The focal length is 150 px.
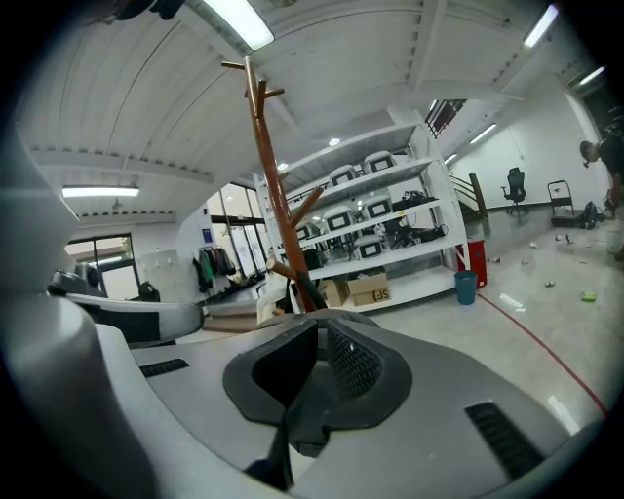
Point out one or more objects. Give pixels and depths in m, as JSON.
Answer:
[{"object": "coat rack", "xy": [269, 166], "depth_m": 0.266}]

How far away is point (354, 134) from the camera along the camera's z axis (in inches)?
86.21

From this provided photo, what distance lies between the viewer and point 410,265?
1.889 m

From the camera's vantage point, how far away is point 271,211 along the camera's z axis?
1.582 meters

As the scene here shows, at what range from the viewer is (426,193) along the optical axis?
1.529m

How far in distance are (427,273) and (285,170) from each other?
2.059 meters

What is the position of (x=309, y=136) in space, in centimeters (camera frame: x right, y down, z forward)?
(-14.9, -186.8, 208.3)

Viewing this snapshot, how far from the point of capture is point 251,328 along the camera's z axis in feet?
6.038

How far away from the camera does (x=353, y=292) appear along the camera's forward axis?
1.442 m

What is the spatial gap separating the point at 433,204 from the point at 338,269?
3.646 ft

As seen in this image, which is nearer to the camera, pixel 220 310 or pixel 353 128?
pixel 353 128

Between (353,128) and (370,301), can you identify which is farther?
(353,128)

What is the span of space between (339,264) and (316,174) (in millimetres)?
1195

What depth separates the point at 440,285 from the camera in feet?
4.044

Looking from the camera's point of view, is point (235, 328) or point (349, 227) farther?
point (235, 328)

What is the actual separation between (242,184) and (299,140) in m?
5.027

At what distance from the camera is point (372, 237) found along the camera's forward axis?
1.470 m

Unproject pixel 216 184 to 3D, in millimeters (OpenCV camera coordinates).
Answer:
(-1997, -1279, 2418)
